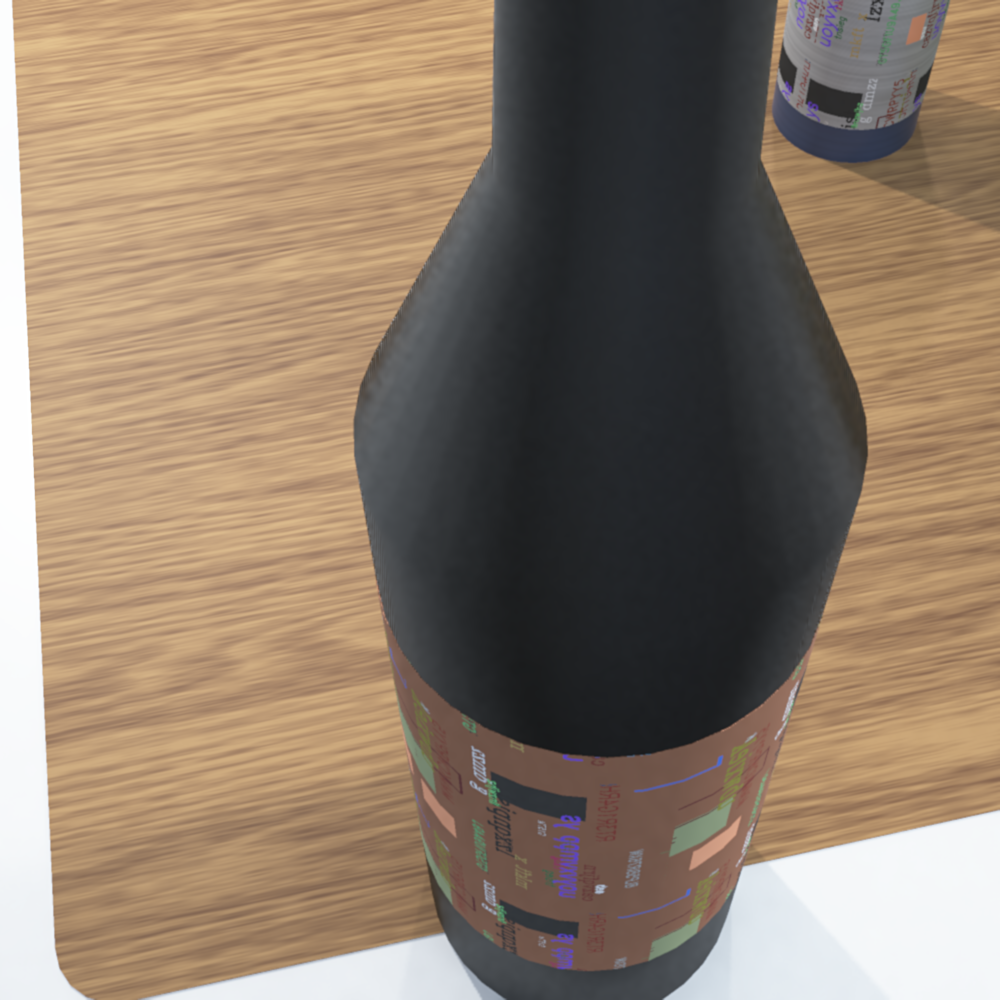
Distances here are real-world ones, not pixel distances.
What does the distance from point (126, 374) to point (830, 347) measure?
0.31 metres

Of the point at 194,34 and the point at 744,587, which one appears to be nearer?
the point at 744,587

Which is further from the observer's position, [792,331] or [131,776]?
[131,776]

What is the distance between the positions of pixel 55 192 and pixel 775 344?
389 millimetres

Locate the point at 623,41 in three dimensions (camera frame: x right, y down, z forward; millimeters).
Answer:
(12, -45, 145)

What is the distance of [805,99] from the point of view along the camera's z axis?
1.640 ft

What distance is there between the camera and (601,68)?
148mm

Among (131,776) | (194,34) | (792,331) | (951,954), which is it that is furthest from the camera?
(194,34)

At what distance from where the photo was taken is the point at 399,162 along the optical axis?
518 mm

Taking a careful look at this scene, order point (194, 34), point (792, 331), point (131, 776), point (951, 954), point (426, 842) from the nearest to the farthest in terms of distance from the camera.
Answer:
1. point (792, 331)
2. point (426, 842)
3. point (951, 954)
4. point (131, 776)
5. point (194, 34)

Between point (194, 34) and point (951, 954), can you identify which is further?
point (194, 34)

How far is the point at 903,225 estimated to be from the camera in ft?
1.63

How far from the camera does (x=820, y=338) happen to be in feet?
0.64

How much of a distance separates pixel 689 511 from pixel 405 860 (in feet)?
0.70

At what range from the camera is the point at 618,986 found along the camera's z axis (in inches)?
13.05

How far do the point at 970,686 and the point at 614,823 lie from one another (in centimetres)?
18.4

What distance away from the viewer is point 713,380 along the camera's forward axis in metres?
0.18

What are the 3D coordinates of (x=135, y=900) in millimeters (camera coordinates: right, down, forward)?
(-91, 100, 372)

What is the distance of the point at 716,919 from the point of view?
332 millimetres

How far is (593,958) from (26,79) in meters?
0.40

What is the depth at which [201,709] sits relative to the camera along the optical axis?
1.316 ft

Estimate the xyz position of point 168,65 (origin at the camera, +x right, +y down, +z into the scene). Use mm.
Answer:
(-123, -161, 550)

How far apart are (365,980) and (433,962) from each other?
0.02 meters
